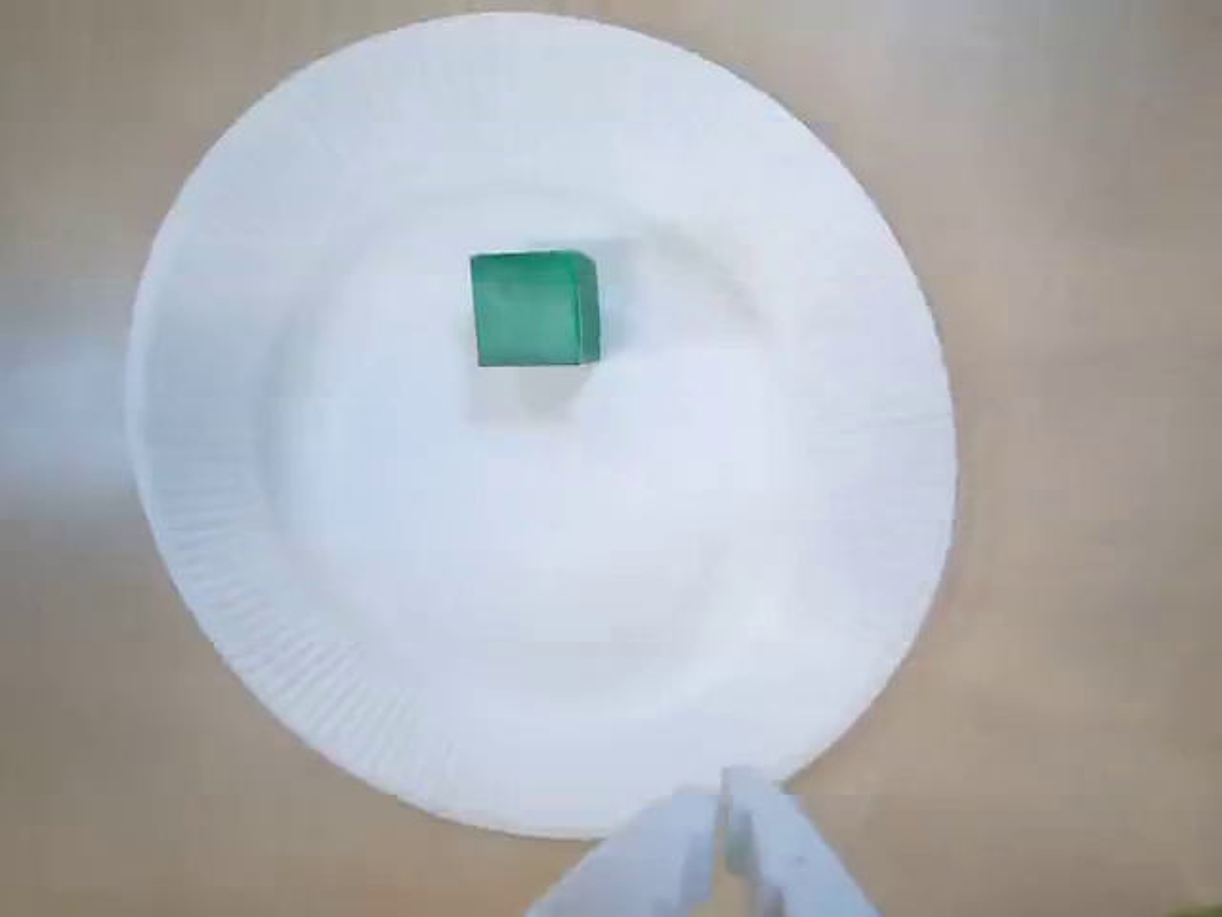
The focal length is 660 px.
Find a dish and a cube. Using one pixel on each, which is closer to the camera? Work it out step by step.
Dish: at (575, 575), depth ≈ 17.1 cm
Cube: at (537, 308), depth ≈ 13.5 cm
Compare the depths: 13.5 < 17.1
Closer to the camera: cube
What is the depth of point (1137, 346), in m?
0.14
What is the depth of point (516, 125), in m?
0.14
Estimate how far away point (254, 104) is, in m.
0.14
